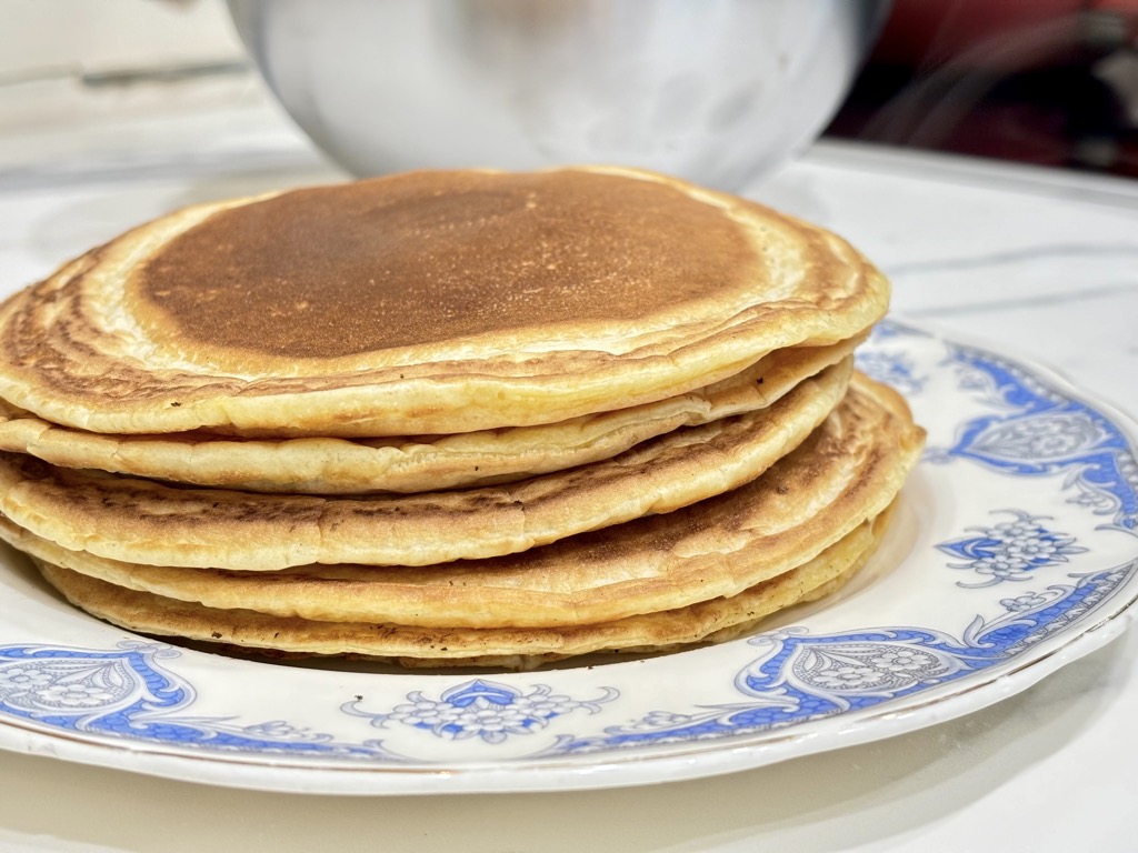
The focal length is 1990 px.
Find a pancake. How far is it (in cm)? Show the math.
Location: (467, 641)
Endpoints: (51, 583), (865, 561)
Apparent size = sqrt((865 - 51)^2 + (583 - 561)^2) = 814 px
True size: about 14.5 cm
Depth = focal length * true size / apparent size = 1990 * 14.5 / 814 = 35.4 cm
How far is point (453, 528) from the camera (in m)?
0.35
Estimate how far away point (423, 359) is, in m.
0.36
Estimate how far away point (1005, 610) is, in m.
0.36
